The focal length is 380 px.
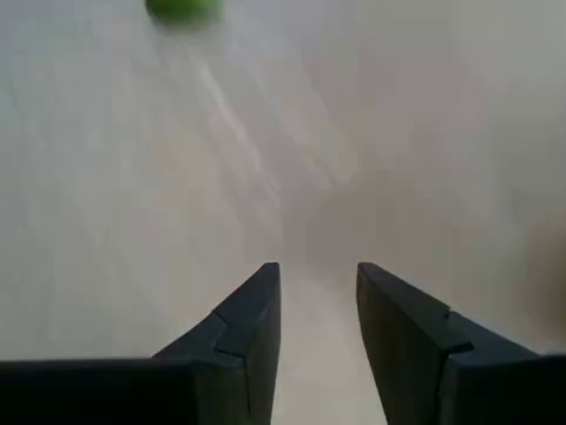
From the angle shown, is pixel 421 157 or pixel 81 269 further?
pixel 81 269

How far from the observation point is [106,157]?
21.8 centimetres

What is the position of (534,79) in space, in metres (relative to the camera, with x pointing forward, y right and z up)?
(0.166, 0.112, 0.059)

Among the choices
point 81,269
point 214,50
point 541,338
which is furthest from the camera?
point 81,269

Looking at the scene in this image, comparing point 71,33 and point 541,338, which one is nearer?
point 541,338

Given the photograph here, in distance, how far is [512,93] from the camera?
0.169 meters

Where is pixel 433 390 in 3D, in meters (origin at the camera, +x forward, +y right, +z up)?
(0.062, 0.025, -0.029)

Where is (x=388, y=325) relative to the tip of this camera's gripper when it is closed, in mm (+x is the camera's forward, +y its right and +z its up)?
(-30, 10, -5)

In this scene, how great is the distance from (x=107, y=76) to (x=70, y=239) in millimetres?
97

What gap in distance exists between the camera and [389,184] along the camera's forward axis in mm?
183

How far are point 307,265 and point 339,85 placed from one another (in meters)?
0.090

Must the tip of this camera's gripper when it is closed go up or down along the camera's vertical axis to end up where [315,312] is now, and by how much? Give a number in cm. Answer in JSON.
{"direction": "down", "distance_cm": 3.2}

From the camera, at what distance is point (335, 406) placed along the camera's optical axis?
194 mm

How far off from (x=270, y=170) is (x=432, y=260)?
0.090 m

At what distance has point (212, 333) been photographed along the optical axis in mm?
65

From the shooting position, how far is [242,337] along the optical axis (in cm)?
6.4

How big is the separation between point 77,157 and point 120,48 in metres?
0.067

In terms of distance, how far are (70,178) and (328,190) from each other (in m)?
0.152

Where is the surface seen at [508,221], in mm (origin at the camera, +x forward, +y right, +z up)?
(171, 103, -4)

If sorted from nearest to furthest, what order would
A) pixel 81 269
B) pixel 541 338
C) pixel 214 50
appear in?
pixel 541 338, pixel 214 50, pixel 81 269

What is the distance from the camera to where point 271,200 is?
0.197m

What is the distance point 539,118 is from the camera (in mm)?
167

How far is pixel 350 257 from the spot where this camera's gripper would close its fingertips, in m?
0.083

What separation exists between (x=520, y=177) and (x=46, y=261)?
0.262 m

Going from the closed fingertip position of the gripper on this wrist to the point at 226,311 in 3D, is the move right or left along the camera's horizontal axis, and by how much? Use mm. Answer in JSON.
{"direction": "left", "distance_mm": 23}

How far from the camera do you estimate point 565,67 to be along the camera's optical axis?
16.3cm

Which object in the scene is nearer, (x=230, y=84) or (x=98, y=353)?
(x=230, y=84)
